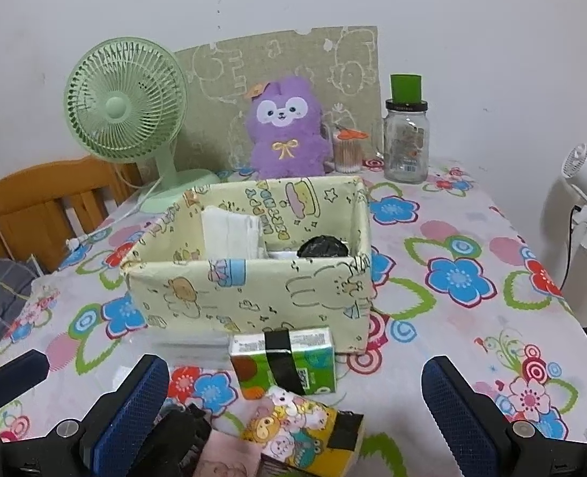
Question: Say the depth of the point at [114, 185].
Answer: About 714 millimetres

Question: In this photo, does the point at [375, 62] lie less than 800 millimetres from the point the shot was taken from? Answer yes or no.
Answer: Yes

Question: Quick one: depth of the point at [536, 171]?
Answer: About 629 millimetres

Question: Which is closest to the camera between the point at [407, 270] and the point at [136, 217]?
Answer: The point at [407, 270]

